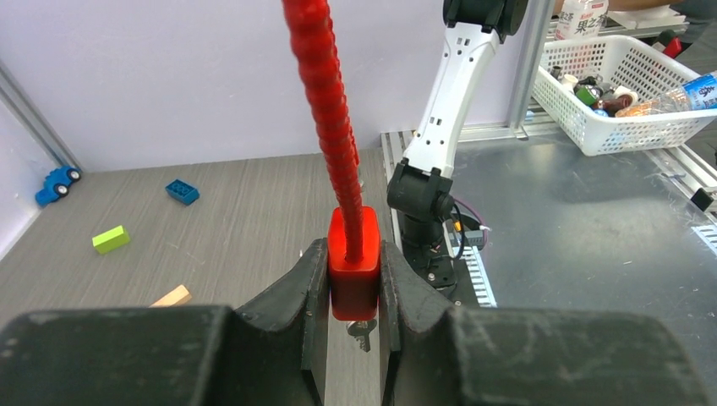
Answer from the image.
<question>Estimate the distance between the camera and the basket at 629,126. Reply in plain English.</question>
<answer>The distance from the camera to the basket at 629,126 is 63 centimetres.</answer>
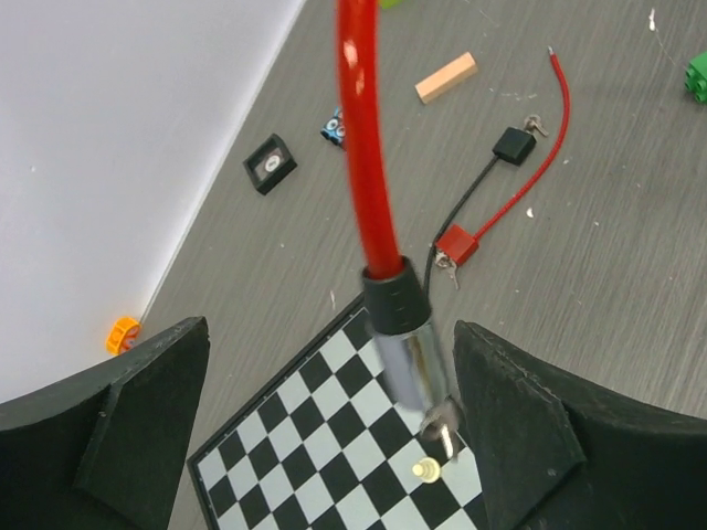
<question>Estimate the distance between the camera and the chessboard at 312,476. Reply in plain English.</question>
<answer>The distance from the camera to the chessboard at 312,476 is 49 centimetres.</answer>
